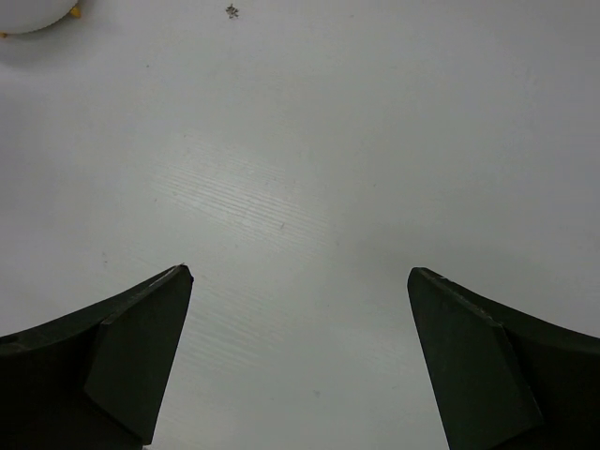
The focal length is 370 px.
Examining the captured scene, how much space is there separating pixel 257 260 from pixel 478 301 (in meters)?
0.252

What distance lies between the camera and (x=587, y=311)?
31.6 centimetres

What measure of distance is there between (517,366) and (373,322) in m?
0.252

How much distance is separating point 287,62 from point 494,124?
0.745 feet

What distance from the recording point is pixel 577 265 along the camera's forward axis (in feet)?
1.075

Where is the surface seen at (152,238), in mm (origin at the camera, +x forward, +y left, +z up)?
(348, 136, -14)

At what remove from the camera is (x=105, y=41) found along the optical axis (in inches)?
16.58

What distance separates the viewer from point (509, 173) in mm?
356

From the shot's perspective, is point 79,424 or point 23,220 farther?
point 23,220

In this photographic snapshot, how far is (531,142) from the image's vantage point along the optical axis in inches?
14.41

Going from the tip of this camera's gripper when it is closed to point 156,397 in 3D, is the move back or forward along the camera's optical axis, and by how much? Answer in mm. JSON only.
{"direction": "back", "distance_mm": 33}

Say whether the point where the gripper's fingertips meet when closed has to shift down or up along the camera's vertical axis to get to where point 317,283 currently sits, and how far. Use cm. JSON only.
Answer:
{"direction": "down", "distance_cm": 3.3}

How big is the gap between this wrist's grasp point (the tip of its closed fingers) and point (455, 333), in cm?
6.5

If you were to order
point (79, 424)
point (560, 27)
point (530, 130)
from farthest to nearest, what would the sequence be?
point (560, 27) → point (530, 130) → point (79, 424)

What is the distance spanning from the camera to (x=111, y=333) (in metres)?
0.089

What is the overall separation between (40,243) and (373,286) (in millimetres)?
317

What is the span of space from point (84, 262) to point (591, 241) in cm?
46.8

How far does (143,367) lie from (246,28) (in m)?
0.411

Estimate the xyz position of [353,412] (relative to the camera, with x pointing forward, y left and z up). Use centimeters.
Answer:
(29.8, -4.6, -15.4)

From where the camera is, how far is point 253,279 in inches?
13.13

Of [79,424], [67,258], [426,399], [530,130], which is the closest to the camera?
[79,424]

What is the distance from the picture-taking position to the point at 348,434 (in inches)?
11.55

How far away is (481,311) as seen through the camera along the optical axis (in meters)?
0.093

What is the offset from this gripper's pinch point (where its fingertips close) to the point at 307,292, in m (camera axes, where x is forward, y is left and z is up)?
(0.179, -0.010, -0.041)

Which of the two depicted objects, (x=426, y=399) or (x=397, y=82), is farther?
(x=397, y=82)

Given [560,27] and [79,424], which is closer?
[79,424]

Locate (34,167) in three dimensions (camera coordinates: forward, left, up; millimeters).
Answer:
(375, 270, 58)
